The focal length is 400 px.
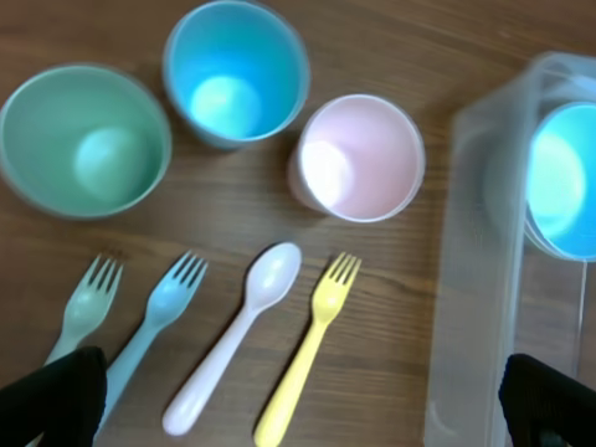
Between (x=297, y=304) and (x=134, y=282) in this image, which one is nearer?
(x=134, y=282)

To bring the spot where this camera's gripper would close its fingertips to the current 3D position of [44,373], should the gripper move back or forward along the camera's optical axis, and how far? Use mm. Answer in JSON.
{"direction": "back", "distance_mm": 17}

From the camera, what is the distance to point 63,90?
0.701 feet

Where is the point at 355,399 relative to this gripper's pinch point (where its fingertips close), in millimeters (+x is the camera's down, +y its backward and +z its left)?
(109, -231, -46)

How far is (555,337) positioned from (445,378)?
12.4 centimetres

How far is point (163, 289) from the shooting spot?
11.21 inches

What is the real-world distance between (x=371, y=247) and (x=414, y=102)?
12.8 centimetres

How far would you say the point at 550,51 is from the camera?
0.373m

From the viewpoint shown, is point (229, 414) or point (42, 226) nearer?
point (42, 226)

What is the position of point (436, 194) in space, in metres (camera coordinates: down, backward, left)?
(-0.025, -0.343, -0.119)

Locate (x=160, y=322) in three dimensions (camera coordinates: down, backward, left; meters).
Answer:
(0.069, -0.283, 0.095)

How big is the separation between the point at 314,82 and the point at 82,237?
0.205 meters

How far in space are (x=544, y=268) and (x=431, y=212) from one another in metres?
0.131

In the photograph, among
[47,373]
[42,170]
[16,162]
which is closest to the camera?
[47,373]

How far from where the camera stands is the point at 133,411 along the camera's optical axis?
286mm

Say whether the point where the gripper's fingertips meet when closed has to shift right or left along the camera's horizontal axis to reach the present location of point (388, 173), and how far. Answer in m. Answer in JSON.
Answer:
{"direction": "right", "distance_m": 0.061}

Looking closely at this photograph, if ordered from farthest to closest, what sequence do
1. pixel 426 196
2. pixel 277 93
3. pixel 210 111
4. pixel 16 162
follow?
1. pixel 426 196
2. pixel 210 111
3. pixel 277 93
4. pixel 16 162

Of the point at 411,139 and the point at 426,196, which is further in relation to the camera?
the point at 426,196

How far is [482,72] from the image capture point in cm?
35.6

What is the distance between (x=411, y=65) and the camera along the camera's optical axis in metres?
0.338

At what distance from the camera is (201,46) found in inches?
9.80

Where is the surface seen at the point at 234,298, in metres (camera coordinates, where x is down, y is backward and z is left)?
(0.056, -0.303, 0.048)

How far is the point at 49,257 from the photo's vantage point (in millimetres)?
273

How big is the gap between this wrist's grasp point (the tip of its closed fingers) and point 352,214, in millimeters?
192

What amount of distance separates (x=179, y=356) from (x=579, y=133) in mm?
367

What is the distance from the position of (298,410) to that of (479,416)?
0.139 meters

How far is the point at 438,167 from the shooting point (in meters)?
0.344
